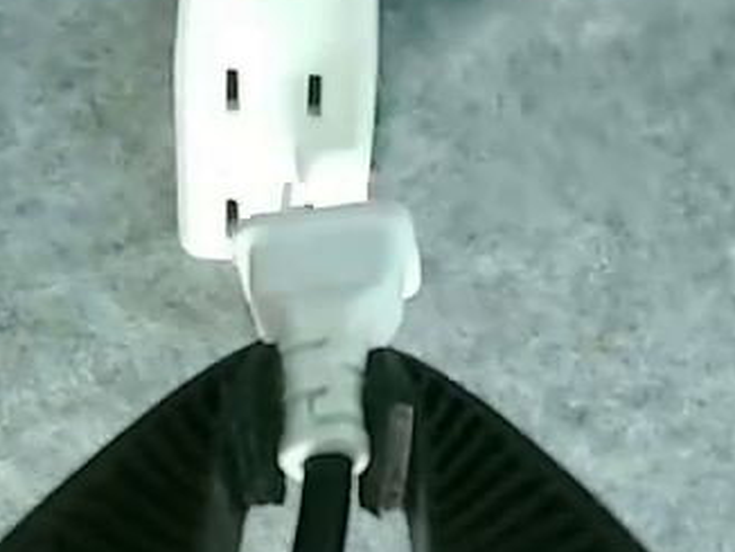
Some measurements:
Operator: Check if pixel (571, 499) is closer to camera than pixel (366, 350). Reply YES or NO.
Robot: YES
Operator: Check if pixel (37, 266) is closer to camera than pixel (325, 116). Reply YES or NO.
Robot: NO
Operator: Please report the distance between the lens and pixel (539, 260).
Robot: 180 millimetres
